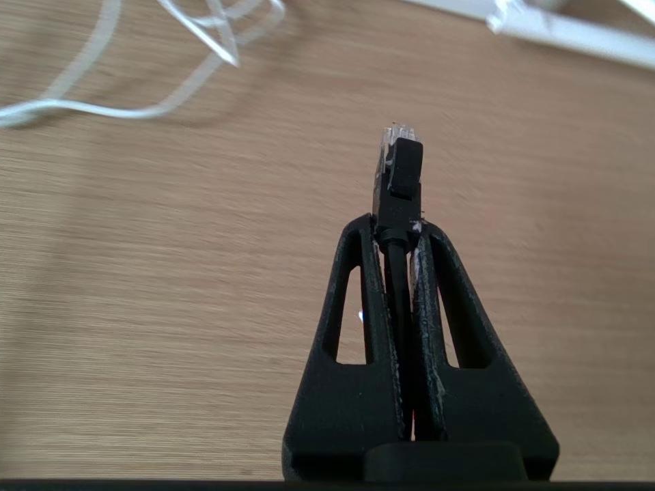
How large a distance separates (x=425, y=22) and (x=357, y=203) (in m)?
0.108

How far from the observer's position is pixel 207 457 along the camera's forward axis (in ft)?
0.516

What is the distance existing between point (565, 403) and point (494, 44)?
177 mm

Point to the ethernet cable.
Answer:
(399,183)

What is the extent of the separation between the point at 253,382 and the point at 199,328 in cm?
2.8

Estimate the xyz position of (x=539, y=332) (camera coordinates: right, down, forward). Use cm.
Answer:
(8.9, 3.6, 17.9)

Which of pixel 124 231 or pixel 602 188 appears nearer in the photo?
pixel 124 231

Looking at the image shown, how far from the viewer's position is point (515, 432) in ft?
0.221

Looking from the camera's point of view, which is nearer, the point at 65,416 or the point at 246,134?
the point at 65,416

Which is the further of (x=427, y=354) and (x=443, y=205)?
(x=443, y=205)

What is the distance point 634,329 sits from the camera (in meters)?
0.183

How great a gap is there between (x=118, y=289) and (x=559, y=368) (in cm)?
17.7

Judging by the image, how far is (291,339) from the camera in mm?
170

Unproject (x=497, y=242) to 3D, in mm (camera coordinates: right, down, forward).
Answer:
(75, -1, 190)

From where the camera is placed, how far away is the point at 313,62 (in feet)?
0.682

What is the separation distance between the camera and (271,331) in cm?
17.0

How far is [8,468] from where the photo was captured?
151 mm

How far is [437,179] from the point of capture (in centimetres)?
19.6
